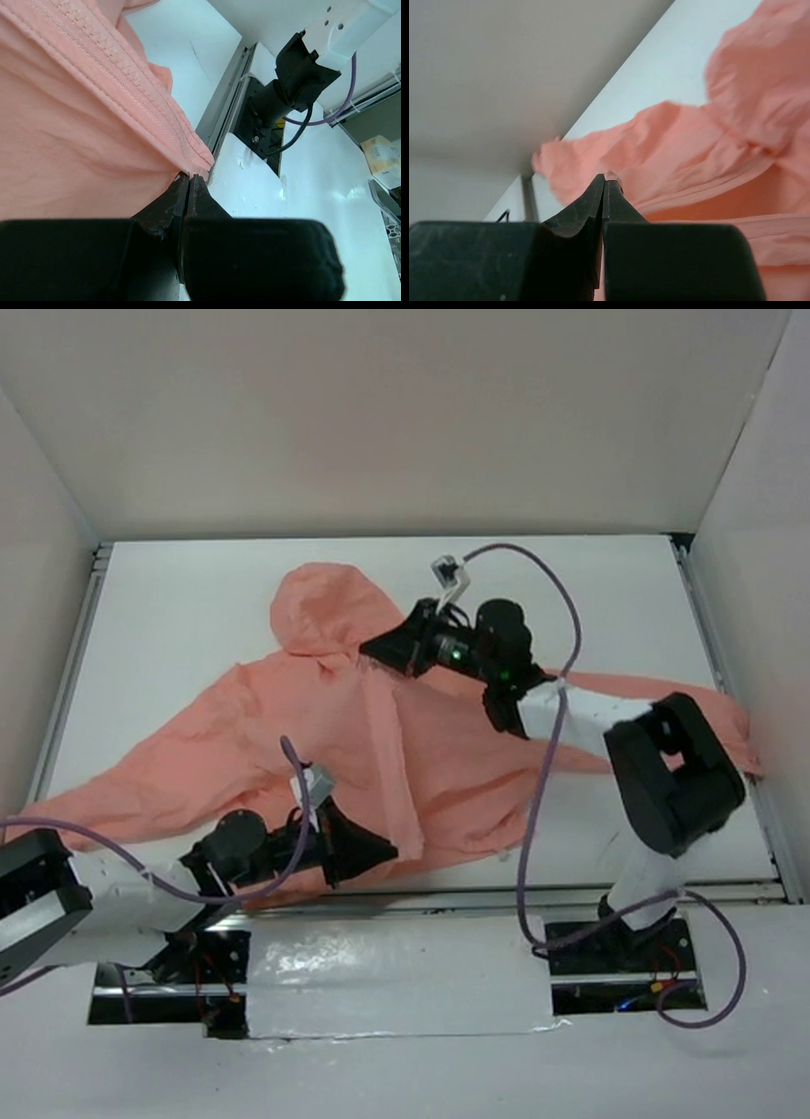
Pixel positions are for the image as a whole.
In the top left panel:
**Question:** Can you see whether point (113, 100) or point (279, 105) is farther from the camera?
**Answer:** Point (279, 105)

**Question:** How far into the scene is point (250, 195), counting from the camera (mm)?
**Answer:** 340mm

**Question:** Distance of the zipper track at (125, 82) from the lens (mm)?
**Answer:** 150mm

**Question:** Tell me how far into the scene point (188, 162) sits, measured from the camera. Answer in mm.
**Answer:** 145mm

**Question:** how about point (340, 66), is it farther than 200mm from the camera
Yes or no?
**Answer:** Yes

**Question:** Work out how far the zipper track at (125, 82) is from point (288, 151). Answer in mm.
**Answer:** 396mm

